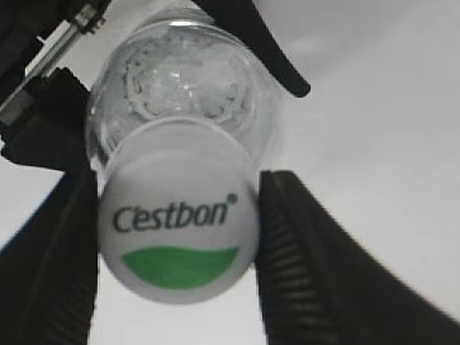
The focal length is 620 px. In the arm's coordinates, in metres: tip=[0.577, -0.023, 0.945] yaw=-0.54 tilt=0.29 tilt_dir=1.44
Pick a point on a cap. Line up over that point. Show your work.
Cap: at (178, 228)
Where the gripper would land: (180, 217)
Offset right in the image ~ 0.001 m
Offset up in the image ~ 0.001 m
Image right, in the arm's axes = (cos(yaw), sin(yaw)) = (cos(-0.54), sin(-0.54)) = (0.858, -0.514)
Image up, in the arm's axes = (-sin(yaw), cos(yaw)) = (0.514, 0.858)
Move = offset right * image right + offset up * image up = 0.001 * (0.858, -0.514) + 0.001 * (0.514, 0.858) = (0.001, 0.000) m
Target = tip + move = (0.577, -0.023) + (0.001, 0.000) = (0.578, -0.023) m
Length of the move = sqrt(0.001**2 + 0.000**2) = 0.001 m
Already lined up (within 0.02 m)? 0.001 < 0.02, so yes
